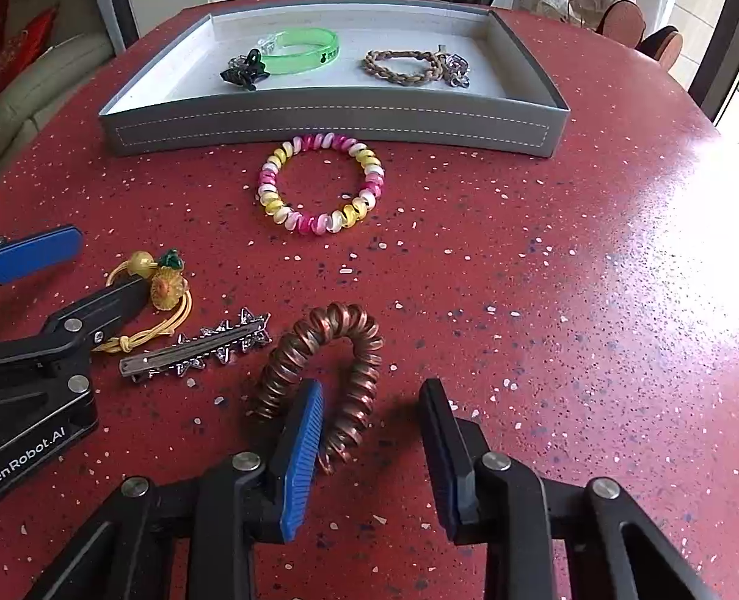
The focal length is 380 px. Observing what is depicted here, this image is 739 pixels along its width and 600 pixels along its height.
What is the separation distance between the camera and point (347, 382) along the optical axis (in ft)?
0.431

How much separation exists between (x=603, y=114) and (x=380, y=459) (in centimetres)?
30.5

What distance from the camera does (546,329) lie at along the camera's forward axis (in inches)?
5.62

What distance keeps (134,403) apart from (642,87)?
1.691 feet

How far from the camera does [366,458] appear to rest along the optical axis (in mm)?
118

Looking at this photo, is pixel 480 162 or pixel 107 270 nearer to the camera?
pixel 107 270

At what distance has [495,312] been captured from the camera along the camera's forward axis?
0.481 feet

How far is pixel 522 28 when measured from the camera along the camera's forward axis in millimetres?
338

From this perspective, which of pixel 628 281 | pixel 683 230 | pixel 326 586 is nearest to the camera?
pixel 326 586

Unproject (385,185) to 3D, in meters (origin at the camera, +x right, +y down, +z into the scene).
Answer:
(0.008, -0.057, 0.182)

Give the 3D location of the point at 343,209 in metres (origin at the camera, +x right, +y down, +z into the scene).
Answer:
(-0.012, -0.040, 0.164)

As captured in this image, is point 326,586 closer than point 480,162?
Yes

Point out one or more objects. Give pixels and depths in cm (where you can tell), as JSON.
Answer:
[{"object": "braided brown bracelet", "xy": [404, 64]}, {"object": "green bangle", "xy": [303, 50]}, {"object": "pink-yellow spiral tie", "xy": [321, 184]}, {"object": "yellow sunflower hair tie", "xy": [159, 296]}, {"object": "copper spiral tie", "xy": [324, 363]}, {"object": "star hair clip", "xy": [196, 354], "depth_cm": 12.9}]

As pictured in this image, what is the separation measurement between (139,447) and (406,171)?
178 millimetres

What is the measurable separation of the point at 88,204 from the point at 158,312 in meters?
0.115

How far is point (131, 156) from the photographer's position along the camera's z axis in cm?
20.3

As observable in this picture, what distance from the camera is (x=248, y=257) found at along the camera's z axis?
0.159 metres

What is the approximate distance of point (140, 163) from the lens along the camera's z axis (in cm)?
19.9
